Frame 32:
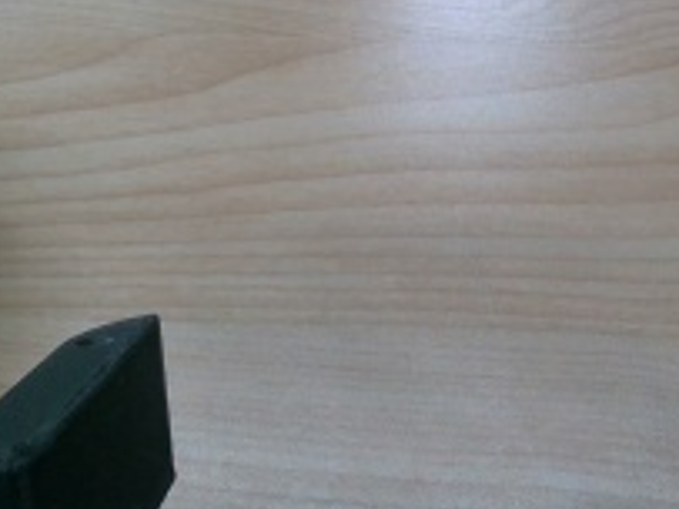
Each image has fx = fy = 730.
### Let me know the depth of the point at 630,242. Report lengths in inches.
5.8 inches

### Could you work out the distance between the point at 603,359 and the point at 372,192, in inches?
2.4 inches

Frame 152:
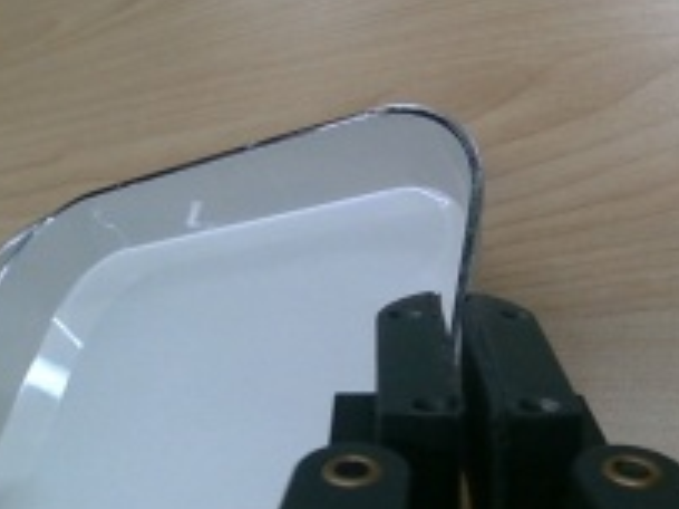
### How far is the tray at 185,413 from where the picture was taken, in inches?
7.3 inches

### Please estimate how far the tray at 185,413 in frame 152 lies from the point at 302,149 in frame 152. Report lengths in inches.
2.9 inches

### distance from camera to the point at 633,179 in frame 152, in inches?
6.9 inches

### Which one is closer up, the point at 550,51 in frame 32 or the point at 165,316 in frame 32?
The point at 165,316 in frame 32

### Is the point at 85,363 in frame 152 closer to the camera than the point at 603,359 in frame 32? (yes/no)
No

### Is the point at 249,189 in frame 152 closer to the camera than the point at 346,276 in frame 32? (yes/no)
No

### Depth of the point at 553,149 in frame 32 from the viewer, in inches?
6.4 inches

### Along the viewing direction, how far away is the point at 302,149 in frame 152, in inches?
7.6 inches

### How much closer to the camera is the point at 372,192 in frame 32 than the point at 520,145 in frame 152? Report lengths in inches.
1.5 inches

